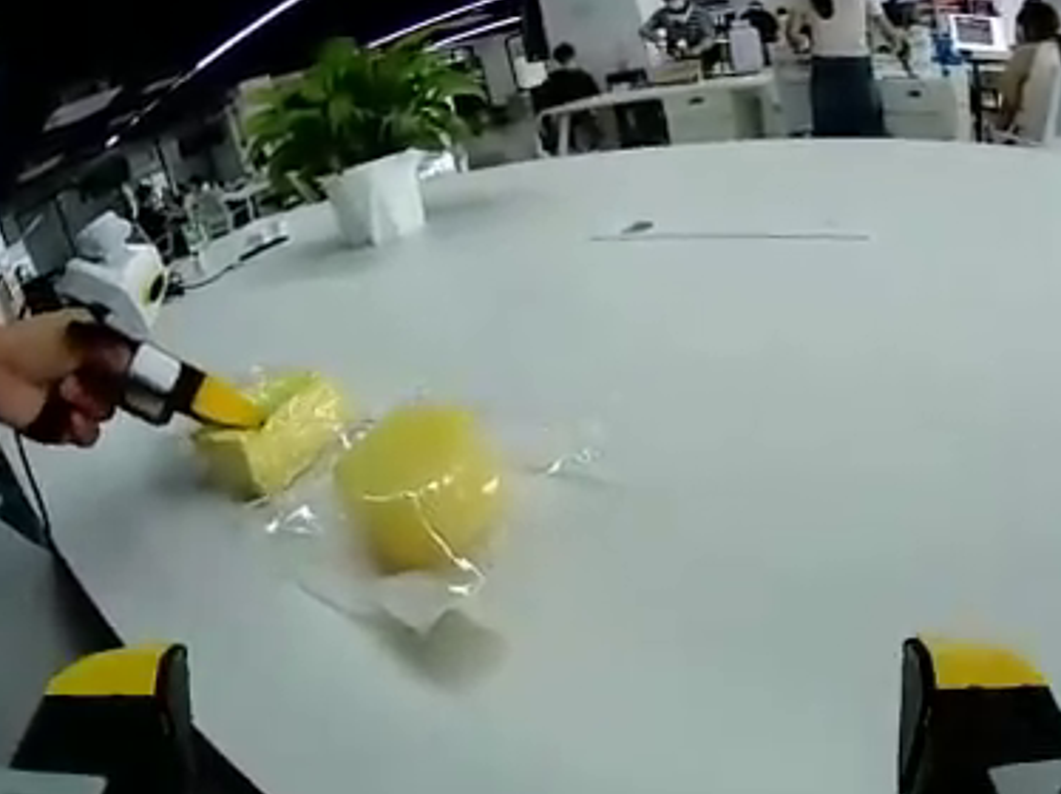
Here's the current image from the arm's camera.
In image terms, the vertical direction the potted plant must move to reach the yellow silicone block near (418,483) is down.
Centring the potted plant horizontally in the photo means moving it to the right.
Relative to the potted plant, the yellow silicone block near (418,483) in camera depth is closer.
